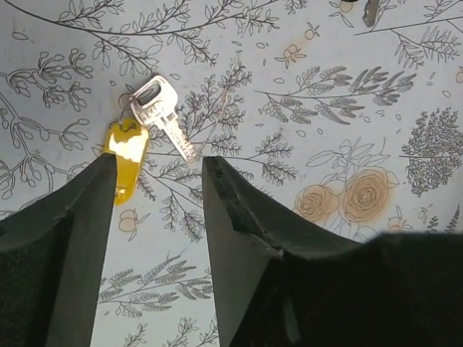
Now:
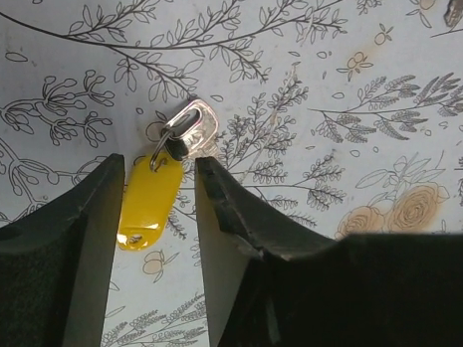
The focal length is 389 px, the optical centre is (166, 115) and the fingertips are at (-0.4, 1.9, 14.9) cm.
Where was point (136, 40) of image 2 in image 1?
[109, 27]
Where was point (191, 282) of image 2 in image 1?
[163, 244]
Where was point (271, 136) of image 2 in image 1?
[223, 112]
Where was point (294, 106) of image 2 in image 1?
[241, 87]
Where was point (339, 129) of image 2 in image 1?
[283, 110]
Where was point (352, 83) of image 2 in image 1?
[290, 70]
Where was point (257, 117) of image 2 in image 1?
[210, 95]
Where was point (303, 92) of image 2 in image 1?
[247, 76]
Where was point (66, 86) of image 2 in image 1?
[56, 60]
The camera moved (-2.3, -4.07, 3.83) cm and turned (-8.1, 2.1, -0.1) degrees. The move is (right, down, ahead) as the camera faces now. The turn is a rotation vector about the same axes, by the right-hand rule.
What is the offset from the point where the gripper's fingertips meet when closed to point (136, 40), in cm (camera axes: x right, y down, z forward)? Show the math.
Match in image 1: (109, 27)
Lens distortion: small
With the camera's turn undone = (109, 27) rotated by (8.1, -2.1, 0.1) degrees = (92, -34)
Disparity in y = -34 − 40 = -74 px
Pixels from centre = -34 − 115 = -149 px
Depth = (focal length × move down − pixels from centre × move ahead) ÷ disparity = (389 × (-4.07) − (-149) × 3.83) ÷ (-74) = (-1583.23 − (-570.67)) ÷ (-74) = -1012.56 ÷ (-74) = 13.7 cm
Right of the camera = (x − centre x) × depth ÷ focal length = (136 − 166) × 13.7 ÷ 389 = -1.1 cm
Down from the camera = (y − centre y) × depth ÷ focal length = (40 − 115) × 13.7 ÷ 389 = -2.6 cm
Offset = (right, down, depth) − fingertips = (-1.1, -2.6, 13.7) − (-0.4, 1.9, 14.9) = (-0.7, -4.5, -1.2) cm
If I closed now, would that point be between the fingertips? no
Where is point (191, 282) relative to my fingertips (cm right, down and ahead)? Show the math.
Match in image 1: (163, 244)
Lens distortion: small
With the camera's turn undone = (163, 244) rotated by (8.1, -2.1, 0.1) degrees = (149, 185)
Disparity in y = 185 − 282 = -97 px
Pixels from centre = 185 − 115 = 70 px
Depth = (focal length × move down − pixels from centre × move ahead) ÷ disparity = (389 × (-4.07) − 70 × 3.83) ÷ (-97) = (-1583.23 − 268.1) ÷ (-97) = -1851.33 ÷ (-97) = 19.1 cm
Right of the camera = (x − centre x) × depth ÷ focal length = (191 − 166) × 19.1 ÷ 389 = 1.2 cm
Down from the camera = (y − centre y) × depth ÷ focal length = (282 − 115) × 19.1 ÷ 389 = 8.2 cm
Offset = (right, down, depth) − fingertips = (1.2, 8.2, 19.1) − (-0.4, 1.9, 14.9) = (1.6, 6.3, 4.2) cm
If I closed now, would that point be between the fingertips? no
